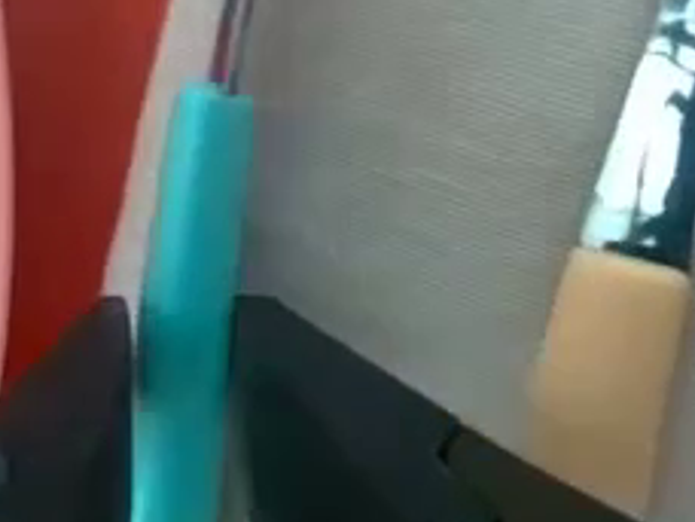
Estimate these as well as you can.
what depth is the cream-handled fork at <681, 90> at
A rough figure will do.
Approx. 10 cm
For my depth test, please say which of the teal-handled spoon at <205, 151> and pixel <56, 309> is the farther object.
Pixel <56, 309>
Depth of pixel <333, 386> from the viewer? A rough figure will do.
Approx. 8 cm
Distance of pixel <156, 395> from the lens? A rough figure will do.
Approx. 11 cm
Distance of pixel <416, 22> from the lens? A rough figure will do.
Approx. 10 cm
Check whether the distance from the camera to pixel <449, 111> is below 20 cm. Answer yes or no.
Yes
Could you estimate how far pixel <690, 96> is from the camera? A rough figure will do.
Approx. 10 cm
